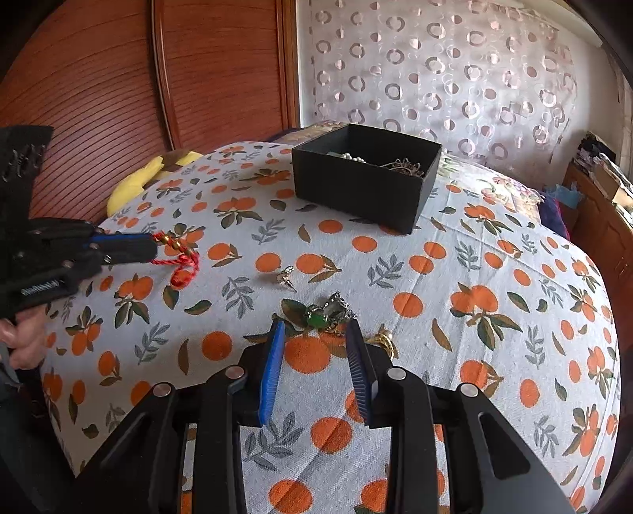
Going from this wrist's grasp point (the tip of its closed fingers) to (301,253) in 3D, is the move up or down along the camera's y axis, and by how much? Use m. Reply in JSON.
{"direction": "up", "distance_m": 0.047}

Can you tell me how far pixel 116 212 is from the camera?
27.7 cm

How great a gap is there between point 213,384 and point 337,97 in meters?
2.329

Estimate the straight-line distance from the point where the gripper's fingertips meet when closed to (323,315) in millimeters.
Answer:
25

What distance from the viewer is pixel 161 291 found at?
0.172 meters

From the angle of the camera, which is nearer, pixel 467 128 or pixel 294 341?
pixel 294 341

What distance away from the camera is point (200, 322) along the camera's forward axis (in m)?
0.153

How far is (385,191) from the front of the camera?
188 mm

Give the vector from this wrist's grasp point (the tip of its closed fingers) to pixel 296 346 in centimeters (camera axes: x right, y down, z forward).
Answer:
(-1.3, 1.1, 1.2)

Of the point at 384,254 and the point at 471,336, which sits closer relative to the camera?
the point at 471,336

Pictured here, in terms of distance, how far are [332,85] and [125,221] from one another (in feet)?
7.135

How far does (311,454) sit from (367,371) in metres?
0.064

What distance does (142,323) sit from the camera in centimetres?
15.1

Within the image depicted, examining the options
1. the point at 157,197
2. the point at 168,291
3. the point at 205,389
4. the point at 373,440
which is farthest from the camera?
the point at 157,197

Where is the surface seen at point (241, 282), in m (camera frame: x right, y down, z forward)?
(-0.055, 0.012, 0.177)

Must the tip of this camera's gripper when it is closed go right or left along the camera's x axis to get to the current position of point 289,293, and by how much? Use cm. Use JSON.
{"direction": "left", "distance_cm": 1.9}

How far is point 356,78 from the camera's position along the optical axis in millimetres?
1591

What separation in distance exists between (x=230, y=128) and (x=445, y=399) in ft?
3.860

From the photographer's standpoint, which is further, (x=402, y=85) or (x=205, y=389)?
(x=402, y=85)

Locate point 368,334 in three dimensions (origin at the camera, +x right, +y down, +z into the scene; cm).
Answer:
(3.3, 4.2, 14.4)

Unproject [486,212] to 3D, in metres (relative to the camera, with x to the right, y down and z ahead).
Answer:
(0.205, -0.066, 0.234)

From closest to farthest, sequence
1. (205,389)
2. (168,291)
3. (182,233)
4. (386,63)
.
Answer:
(205,389) < (168,291) < (182,233) < (386,63)

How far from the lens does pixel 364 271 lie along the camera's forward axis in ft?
0.589

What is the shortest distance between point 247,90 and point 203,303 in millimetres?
1148

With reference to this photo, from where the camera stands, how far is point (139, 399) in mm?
110

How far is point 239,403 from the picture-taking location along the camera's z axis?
0.067m

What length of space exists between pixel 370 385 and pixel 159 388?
0.072 metres
